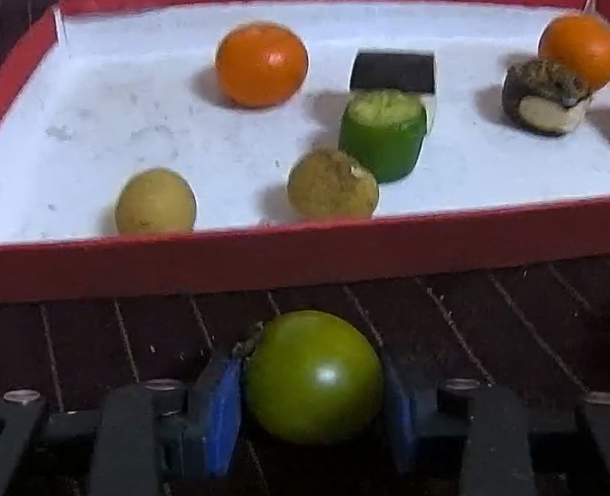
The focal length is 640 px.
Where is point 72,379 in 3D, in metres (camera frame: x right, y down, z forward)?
(-0.069, 0.040, 0.180)

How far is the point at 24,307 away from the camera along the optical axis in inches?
7.82

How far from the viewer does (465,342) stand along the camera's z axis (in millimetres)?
190

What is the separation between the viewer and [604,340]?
0.188 m

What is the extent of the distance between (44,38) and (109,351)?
18.7cm

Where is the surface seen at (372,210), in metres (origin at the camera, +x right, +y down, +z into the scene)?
(0.023, -0.013, 0.217)

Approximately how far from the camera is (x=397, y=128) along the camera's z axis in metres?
0.230

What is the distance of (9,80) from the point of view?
10.10 inches

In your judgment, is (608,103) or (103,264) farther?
(608,103)

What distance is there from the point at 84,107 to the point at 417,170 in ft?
0.524

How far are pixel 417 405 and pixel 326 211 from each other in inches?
4.45

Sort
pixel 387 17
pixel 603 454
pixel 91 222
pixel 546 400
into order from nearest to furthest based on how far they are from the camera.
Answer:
pixel 603 454, pixel 546 400, pixel 91 222, pixel 387 17

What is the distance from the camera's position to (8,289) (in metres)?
0.189

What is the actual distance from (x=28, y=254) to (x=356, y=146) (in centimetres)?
12.5

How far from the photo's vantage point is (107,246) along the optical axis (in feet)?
0.583

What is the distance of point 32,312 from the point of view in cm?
19.7

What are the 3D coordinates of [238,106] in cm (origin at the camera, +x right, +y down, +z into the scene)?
(-3.1, -6.5, 28.9)

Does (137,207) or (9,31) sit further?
(9,31)

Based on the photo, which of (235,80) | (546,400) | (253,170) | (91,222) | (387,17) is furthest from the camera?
(387,17)

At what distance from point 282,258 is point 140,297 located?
49 mm

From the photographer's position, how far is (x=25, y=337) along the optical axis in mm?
190

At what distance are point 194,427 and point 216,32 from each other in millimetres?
269

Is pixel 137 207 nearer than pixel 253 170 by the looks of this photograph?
Yes
